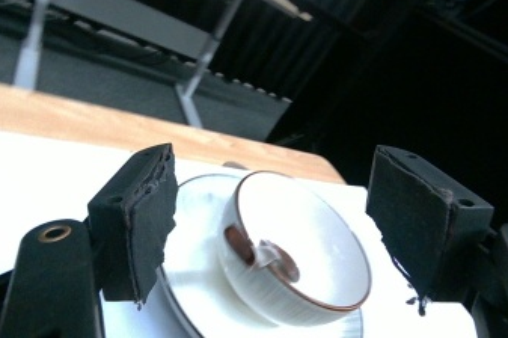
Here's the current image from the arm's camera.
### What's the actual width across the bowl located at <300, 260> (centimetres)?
9.3 cm

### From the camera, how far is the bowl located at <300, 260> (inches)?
10.1 in

